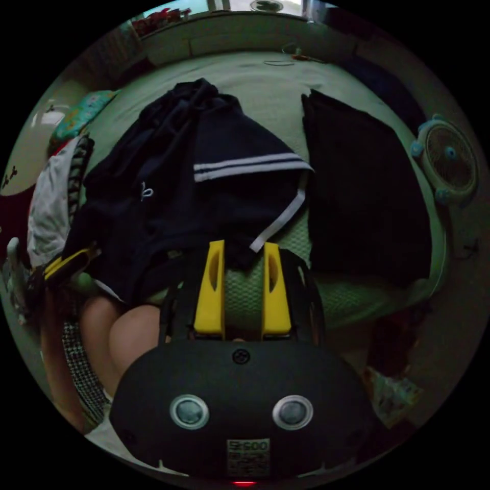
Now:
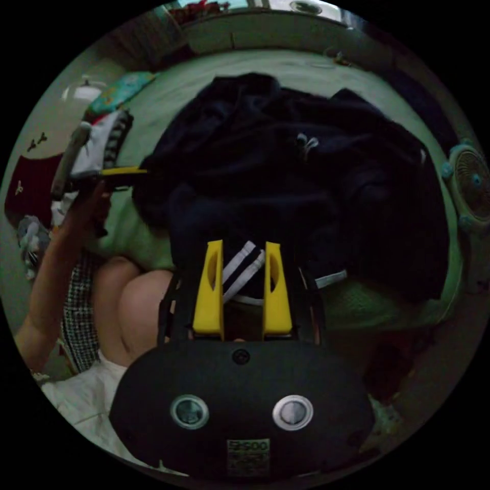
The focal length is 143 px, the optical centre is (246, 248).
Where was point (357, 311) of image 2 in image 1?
[348, 305]
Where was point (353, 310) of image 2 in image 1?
[344, 305]
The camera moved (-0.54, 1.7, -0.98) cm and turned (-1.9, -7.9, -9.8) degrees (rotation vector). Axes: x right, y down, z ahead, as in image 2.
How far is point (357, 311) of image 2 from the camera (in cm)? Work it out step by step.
Same point in image 1: (348, 305)
Lens distortion: too large to triangulate
Estimated depth ≈ 19.1 cm
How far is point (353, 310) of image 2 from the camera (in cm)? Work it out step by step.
Same point in image 1: (344, 305)
Lens distortion: too large to triangulate
Estimated depth ≈ 19.2 cm
